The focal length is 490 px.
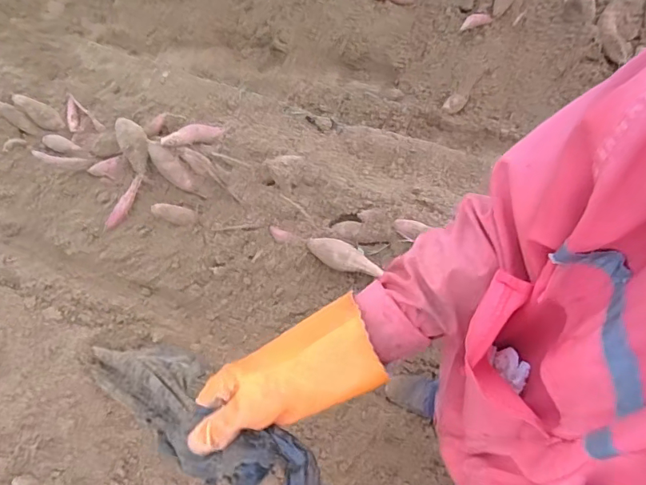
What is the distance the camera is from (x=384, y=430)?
127.0 centimetres

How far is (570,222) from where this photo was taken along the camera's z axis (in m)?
0.30

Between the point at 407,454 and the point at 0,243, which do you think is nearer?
the point at 407,454

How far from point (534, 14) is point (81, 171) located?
1.54 meters

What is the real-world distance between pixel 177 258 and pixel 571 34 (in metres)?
1.43

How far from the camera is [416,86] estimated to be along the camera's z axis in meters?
1.68

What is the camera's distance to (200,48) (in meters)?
1.81

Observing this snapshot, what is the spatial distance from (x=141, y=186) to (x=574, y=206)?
4.437ft

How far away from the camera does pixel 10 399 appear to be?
1222 millimetres

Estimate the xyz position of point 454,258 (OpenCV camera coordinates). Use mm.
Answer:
(112, 14, 418)

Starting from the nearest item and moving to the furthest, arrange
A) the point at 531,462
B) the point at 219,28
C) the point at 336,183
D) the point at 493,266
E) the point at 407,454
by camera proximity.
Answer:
the point at 531,462 < the point at 493,266 < the point at 407,454 < the point at 336,183 < the point at 219,28

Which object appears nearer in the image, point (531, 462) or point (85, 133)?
point (531, 462)

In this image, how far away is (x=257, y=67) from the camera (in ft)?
5.77

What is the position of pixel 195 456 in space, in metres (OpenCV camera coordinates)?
(-0.118, 0.198, 0.455)

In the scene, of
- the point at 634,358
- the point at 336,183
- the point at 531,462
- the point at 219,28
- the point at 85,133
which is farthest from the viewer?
the point at 219,28

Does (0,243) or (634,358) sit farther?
(0,243)

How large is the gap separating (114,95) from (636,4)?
5.577 feet

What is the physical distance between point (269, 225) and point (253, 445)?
957mm

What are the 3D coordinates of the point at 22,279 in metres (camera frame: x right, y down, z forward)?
(-0.900, 0.112, 1.476)

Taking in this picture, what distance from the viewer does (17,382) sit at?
1.27 metres

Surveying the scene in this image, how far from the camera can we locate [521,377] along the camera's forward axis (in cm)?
37.5

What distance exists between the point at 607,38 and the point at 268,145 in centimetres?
112.0

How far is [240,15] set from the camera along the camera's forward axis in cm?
176.6
